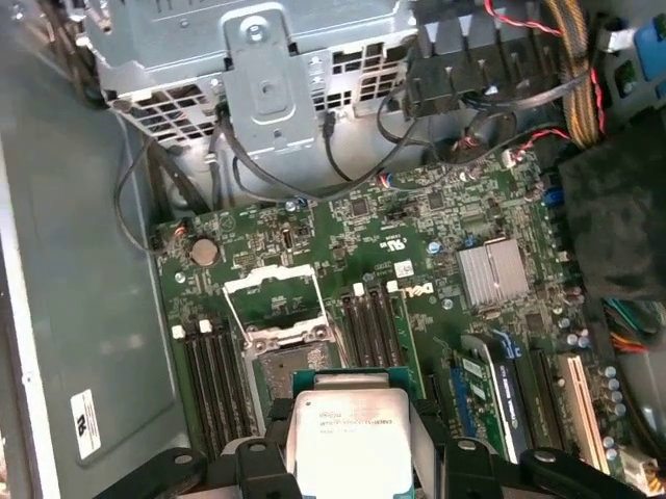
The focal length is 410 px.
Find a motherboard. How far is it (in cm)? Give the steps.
Pixel: (444, 280)
Opposite edges: (179, 383), (582, 312)
Size in the image = sqrt((582 - 179)^2 + (383 - 312)^2) = 409 px
True size: about 30.9 cm
Depth = focal length * true size / size in the image = 410 * 30.9 / 409 = 31.0 cm
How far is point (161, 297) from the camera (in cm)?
31.5
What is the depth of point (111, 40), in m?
0.211
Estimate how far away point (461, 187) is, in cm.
31.7
